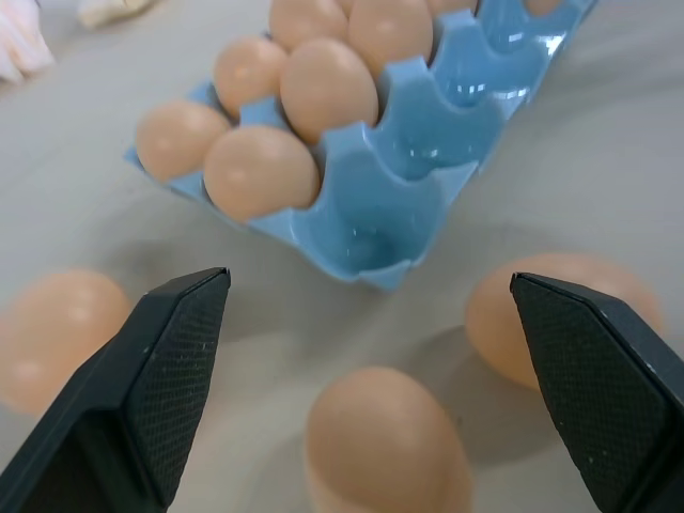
### Who's farther from the camera here, the spot at pixel <9, 337> or the spot at pixel <244, 88>?
spot at pixel <244, 88>

### Checking: how far is the spot at pixel <249, 64> from my camera right now (inches)? No need to be exact. Leave out the unit.
7

### Determine whether the spot at pixel <375, 80> is positioned farther from the camera than the spot at pixel <580, 311>.
yes

### camera to the spot at pixel <117, 337> distance pls
[inches] No need to be exact. Leave out the unit.
3

### how far the spot at pixel <375, 80> from the spot at pixel <244, 88>
[inches] No need to be exact. Leave out the unit.
2

